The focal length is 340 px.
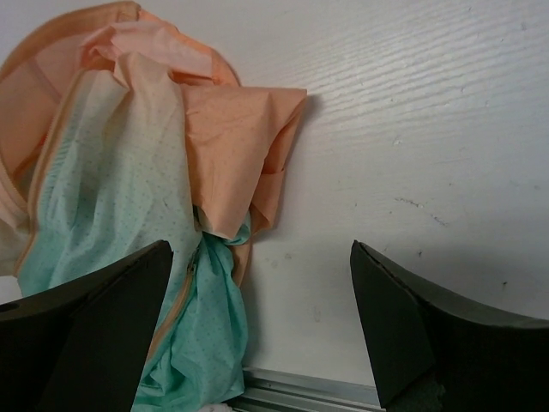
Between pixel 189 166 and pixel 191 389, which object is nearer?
pixel 189 166

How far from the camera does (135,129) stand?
24.1 centimetres

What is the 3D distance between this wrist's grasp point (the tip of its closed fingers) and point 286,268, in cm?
13.1

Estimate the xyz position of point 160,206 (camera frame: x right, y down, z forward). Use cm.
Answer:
(-8.0, -0.3, 23.5)

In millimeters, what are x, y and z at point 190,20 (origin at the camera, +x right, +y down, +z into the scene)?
(-71, -160, 280)

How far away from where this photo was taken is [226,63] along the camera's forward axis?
10.58 inches

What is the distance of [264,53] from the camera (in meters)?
0.253

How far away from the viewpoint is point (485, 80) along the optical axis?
19.1 centimetres

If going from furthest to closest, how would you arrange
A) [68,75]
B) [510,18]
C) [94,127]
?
[68,75]
[94,127]
[510,18]

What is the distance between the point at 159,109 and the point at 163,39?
0.102 meters

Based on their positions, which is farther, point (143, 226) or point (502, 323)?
point (143, 226)

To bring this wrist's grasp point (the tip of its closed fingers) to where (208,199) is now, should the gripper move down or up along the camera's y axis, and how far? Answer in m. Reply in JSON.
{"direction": "up", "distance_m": 0.025}

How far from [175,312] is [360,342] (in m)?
0.152

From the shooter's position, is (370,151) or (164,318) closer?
(370,151)

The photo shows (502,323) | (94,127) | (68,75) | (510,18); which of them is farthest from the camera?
(68,75)

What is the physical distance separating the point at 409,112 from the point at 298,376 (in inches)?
8.99

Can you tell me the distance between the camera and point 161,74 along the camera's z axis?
0.798 feet

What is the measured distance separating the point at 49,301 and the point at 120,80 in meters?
0.215

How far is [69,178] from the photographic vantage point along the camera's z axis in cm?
23.0

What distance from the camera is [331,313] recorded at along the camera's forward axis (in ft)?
0.865

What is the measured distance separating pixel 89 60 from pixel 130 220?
16.4cm

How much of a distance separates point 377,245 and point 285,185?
0.270 feet

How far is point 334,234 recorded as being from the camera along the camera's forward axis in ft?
0.824

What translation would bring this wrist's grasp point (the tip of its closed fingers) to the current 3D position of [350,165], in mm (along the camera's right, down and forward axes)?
(60, -49, 87)

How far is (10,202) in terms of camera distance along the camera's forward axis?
0.238m

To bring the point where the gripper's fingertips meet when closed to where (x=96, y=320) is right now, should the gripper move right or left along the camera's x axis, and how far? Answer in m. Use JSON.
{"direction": "left", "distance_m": 0.041}

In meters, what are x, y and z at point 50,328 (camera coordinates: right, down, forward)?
(-0.047, 0.025, 0.070)
